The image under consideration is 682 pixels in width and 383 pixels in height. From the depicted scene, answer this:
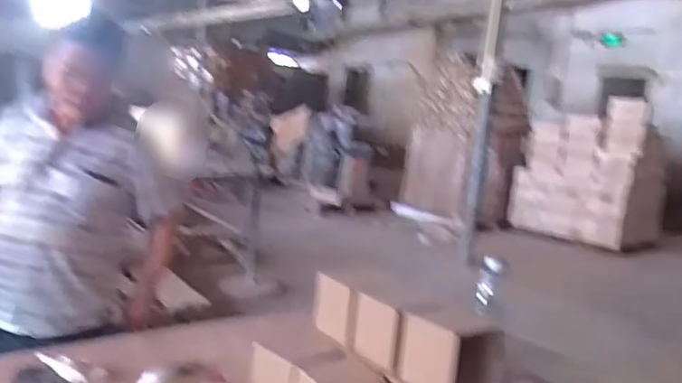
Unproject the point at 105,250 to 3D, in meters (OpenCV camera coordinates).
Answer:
(-0.624, 0.157, 1.624)

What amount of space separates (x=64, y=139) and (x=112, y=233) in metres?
0.272

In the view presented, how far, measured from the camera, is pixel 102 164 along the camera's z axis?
1.568 metres

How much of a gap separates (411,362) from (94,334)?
0.999m

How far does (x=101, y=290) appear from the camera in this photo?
1.628 m

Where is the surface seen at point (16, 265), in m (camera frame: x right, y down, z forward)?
(-0.814, 0.185, 1.537)

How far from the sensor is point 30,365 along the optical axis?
1304mm

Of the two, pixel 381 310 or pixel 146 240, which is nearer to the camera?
pixel 381 310

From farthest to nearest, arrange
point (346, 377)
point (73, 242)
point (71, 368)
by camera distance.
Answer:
point (73, 242) > point (71, 368) > point (346, 377)

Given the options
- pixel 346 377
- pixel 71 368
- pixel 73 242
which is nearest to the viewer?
pixel 346 377

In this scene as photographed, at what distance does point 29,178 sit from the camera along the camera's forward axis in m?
1.544

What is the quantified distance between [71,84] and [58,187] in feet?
0.918

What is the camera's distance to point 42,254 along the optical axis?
59.32 inches

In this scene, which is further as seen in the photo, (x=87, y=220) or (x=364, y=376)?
(x=87, y=220)

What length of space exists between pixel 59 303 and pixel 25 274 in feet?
0.354

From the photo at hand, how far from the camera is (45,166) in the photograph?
1574 mm

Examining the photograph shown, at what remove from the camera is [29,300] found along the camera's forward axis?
4.990ft

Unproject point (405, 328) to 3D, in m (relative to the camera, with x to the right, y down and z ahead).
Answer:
(0.105, 0.224, 0.999)

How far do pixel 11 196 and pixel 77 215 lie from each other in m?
0.170

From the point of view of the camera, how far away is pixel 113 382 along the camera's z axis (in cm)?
134.1

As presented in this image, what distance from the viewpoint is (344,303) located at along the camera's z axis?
1.115 m

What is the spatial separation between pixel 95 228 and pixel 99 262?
93 millimetres

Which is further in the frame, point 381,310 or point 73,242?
point 73,242
